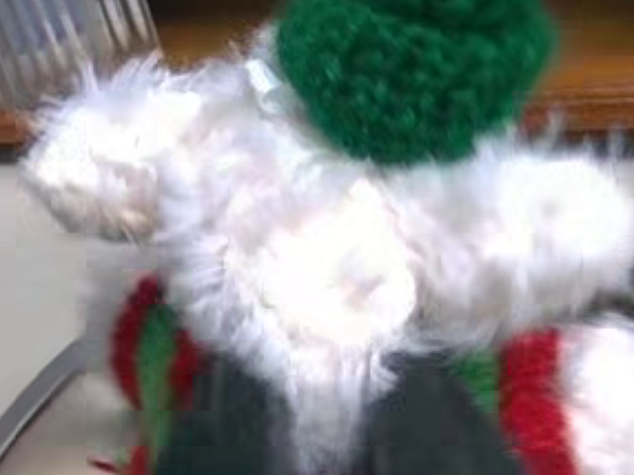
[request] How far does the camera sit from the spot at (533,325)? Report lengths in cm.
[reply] 11.5 cm
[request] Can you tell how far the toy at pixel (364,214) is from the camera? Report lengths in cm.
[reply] 10.5 cm
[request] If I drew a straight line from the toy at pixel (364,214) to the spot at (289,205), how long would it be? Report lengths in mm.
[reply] 9 mm
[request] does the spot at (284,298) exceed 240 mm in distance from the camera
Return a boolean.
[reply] False
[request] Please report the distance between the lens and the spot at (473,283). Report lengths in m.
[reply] 0.106 m
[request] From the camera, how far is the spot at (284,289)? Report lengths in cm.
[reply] 10.1 cm
